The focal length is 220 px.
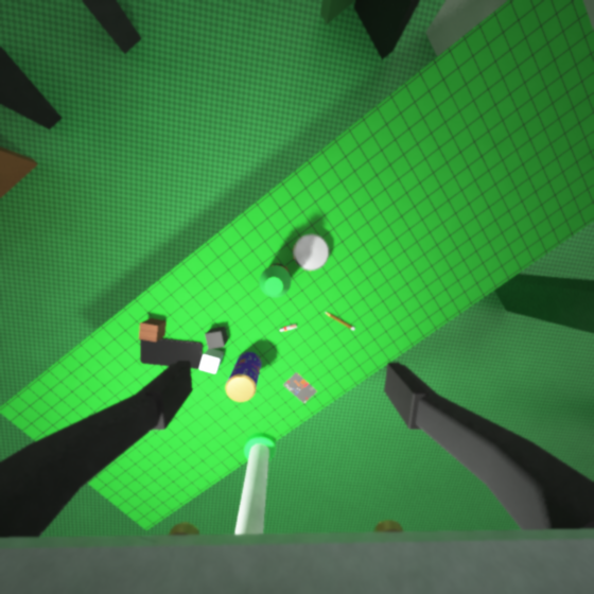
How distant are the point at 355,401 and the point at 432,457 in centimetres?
86.5

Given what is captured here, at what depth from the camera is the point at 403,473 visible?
6.059 feet

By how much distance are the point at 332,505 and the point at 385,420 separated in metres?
0.896

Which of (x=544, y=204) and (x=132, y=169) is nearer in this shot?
(x=544, y=204)

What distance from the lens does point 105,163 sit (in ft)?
4.260

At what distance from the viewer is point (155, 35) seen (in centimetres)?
119.4

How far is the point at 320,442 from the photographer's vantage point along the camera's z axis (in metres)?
1.746

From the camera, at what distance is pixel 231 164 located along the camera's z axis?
1.334 m

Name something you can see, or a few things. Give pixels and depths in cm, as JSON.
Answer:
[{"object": "can", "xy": [311, 251], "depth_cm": 51.7}, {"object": "pencil", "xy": [341, 321], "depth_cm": 58.3}, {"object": "cube", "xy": [216, 337], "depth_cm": 54.0}, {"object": "block", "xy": [211, 361], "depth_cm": 55.0}, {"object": "battery", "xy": [287, 328], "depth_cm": 57.6}, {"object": "bottle", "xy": [275, 282], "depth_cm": 37.3}]

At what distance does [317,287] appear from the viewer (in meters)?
0.570

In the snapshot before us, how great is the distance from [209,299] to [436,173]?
634mm

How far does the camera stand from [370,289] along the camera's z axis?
1.895 ft

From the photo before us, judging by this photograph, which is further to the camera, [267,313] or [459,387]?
[459,387]

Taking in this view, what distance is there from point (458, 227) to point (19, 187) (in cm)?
221.6

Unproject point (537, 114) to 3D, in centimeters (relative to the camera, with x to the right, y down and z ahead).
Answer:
(56.2, -42.8, 51.8)

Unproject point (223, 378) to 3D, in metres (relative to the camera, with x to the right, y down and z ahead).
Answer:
(-0.201, 0.221, 0.604)

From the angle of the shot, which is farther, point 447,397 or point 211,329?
point 447,397

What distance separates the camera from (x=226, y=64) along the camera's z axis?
123.6 centimetres
